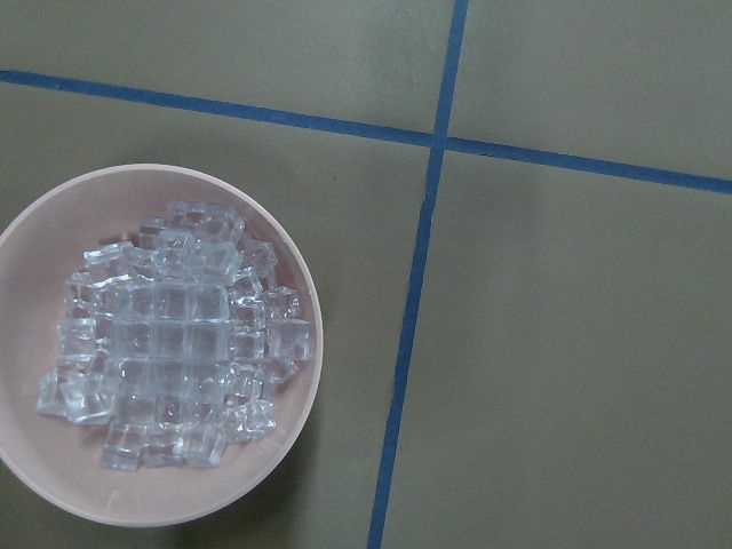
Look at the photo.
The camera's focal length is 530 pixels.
distance from camera to the spot at pixel x=429, y=208 (cm)? Answer in JSON.
Answer: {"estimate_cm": 39.3}
How far are the spot at pixel x=358, y=180 and the spot at pixel x=479, y=406 from each other (cm)? Answer in JSON.
Answer: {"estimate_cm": 18.9}
Estimate how far the spot at pixel x=429, y=208 lies from the spot at pixel x=327, y=270 in the physical scene. (Unit: cm) Answer in JSON.
Answer: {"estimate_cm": 8.8}
Calculate the distance from the spot at pixel x=651, y=437 to the spot at pixel x=533, y=387. (Unit: cm) Answer in JSON.
Answer: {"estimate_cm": 9.3}
How far away from the viewer does the spot at pixel x=358, y=180 sit (cm)? Answer in JSON.
Answer: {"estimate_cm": 39.4}
